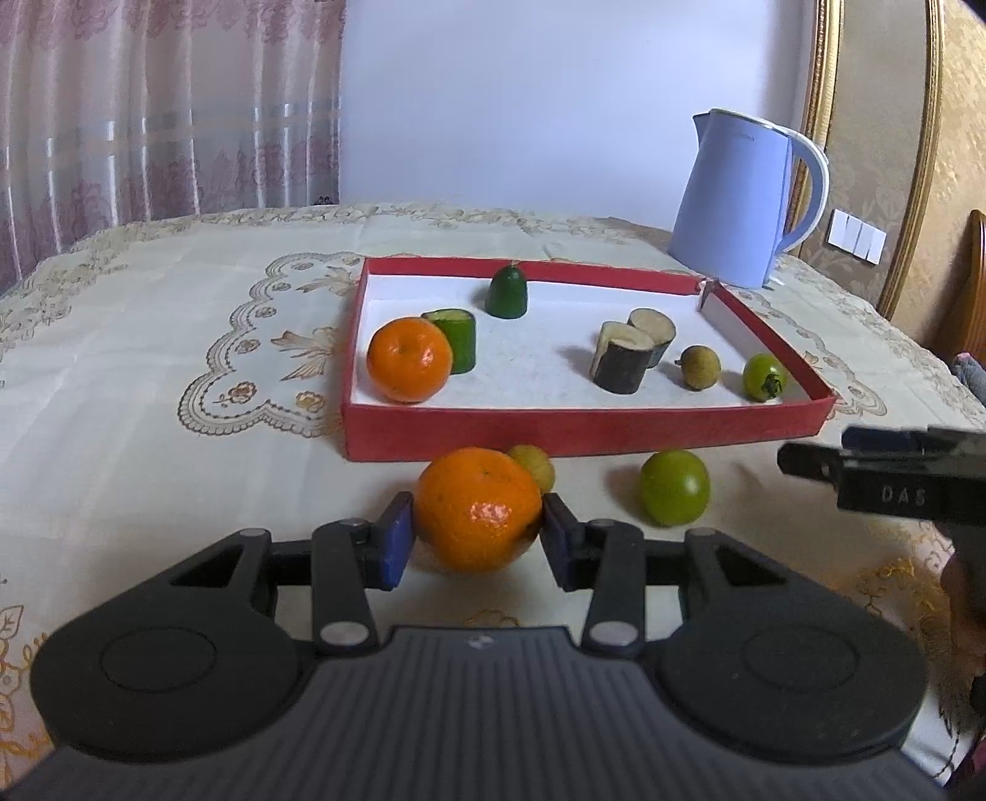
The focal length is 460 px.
Is the orange at pixel column 477, row 504 a place that the red tray at pixel column 529, row 387 reaches by moving closer to the camera or farther from the camera?
Answer:
closer
Is the orange at pixel column 477, row 504 narrow enough to be grasped by fingers that can open only to 20 millimeters? Write 1 for yes and 0 for no.
Answer:
0
Would a robot that picked up the green tomato at pixel column 672, row 477 and carried it to the red tray at pixel column 529, row 387 need to move it farther from the camera or closer to the camera?
Answer:
farther
Which way along the image's horizontal axis does the orange at pixel column 477, row 504 need to go to meet the green tomato at pixel column 672, row 477? Reply with left or right.
Answer:
right
